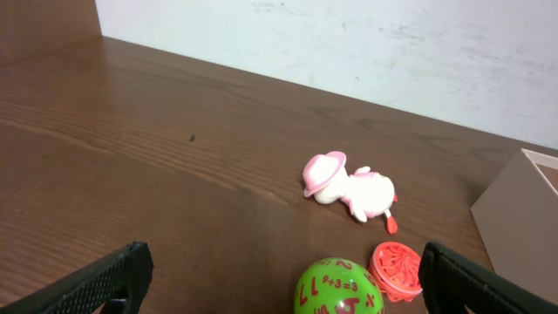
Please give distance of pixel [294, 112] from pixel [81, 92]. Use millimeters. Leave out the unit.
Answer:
353
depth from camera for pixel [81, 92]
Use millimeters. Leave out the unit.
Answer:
453
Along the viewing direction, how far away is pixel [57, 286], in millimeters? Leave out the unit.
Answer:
66
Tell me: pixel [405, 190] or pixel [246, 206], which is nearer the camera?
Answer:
pixel [246, 206]
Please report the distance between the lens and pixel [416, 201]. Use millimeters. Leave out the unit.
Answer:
376
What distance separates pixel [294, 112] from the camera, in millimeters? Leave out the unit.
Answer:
516
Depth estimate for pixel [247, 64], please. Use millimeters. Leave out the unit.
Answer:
622
